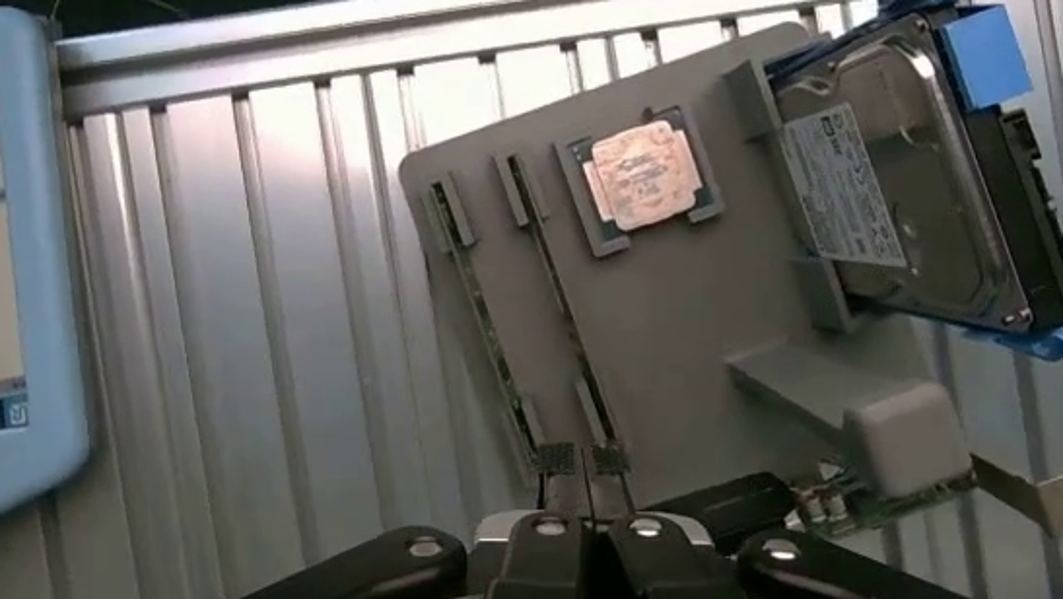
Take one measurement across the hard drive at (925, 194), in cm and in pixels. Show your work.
Actual span ≈ 10.4 cm
Endpoints: (874, 21), (963, 323)
Span in pixels = √((963 - 874)² + (323 - 21)²) = 315 px
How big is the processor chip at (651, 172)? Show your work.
Actual span ≈ 4.9 cm
Endpoints: (590, 193), (692, 159)
Span in pixels = √((692 - 590)² + (193 - 159)²) = 108 px
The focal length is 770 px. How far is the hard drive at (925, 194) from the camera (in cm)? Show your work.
Depth = focal length · actual span / span in pixels = 770 · 10.4 / 315 = 25.4 cm
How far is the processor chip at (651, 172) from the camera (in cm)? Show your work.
Depth = focal length · actual span / span in pixels = 770 · 4.9 / 108 = 34.9 cm
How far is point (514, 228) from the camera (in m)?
0.361
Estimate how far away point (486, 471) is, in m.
0.364
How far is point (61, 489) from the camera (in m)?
0.358
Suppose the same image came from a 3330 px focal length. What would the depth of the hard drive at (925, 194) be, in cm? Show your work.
Depth = focal length · actual span / span in pixels = 3330 · 10.4 / 315 = 109.9 cm
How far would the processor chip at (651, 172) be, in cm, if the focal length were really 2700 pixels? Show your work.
Depth = focal length · actual span / span in pixels = 2700 · 4.9 / 108 = 122.5 cm
